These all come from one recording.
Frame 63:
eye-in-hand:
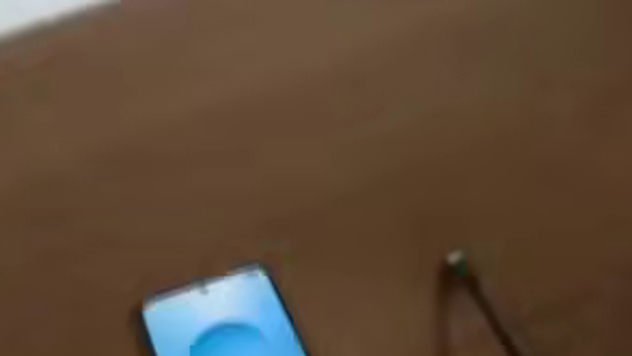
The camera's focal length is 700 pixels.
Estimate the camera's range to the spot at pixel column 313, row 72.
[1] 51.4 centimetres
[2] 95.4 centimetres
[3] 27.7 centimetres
1
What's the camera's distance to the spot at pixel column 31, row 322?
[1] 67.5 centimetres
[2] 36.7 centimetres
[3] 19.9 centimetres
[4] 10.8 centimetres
2
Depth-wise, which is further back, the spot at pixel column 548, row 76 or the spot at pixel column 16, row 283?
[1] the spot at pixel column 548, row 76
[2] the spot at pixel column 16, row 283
1
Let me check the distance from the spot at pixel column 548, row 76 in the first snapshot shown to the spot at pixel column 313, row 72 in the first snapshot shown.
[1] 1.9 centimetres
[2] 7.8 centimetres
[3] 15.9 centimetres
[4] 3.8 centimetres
3
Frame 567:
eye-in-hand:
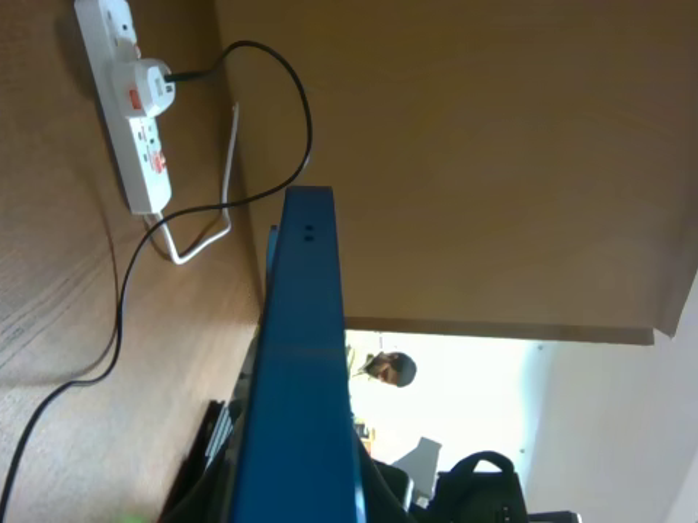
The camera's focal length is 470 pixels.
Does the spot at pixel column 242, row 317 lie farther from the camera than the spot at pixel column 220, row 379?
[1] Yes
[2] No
1
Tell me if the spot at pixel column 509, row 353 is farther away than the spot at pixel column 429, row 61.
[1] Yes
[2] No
1
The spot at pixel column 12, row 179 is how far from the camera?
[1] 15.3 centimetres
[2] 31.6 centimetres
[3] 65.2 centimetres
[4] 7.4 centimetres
2
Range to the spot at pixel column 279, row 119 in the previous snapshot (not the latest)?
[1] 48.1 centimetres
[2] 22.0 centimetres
1
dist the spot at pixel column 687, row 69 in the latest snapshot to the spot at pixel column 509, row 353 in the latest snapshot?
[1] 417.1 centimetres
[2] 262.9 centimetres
2
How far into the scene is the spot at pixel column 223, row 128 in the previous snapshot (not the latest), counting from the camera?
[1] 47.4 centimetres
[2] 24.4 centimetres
1
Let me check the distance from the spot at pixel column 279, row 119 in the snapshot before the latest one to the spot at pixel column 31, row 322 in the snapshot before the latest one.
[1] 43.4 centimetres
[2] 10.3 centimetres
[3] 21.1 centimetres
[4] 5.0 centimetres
3
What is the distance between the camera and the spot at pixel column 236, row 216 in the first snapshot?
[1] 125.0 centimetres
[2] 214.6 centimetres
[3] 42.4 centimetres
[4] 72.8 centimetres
3
